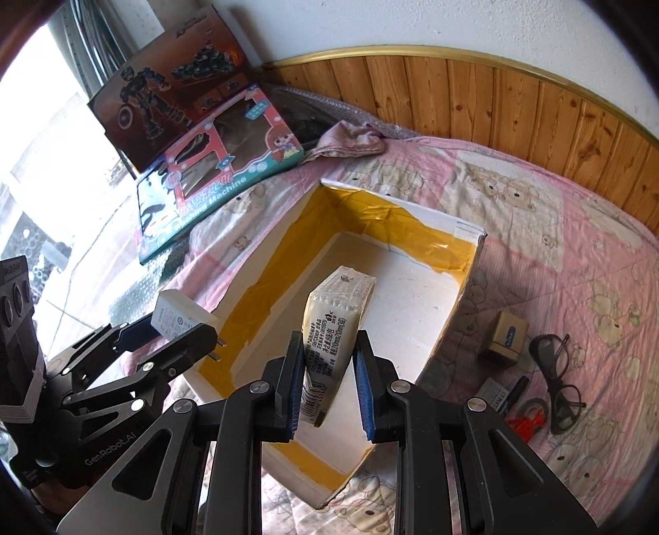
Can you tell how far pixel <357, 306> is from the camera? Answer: 9.9 centimeters
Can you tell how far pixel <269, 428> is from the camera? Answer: 6.6 centimeters
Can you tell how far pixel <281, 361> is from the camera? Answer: 9.6 centimeters
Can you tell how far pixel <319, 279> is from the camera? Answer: 39.0 centimeters
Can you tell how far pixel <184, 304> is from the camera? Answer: 14.7 centimeters
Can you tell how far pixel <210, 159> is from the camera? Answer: 53.5 centimeters
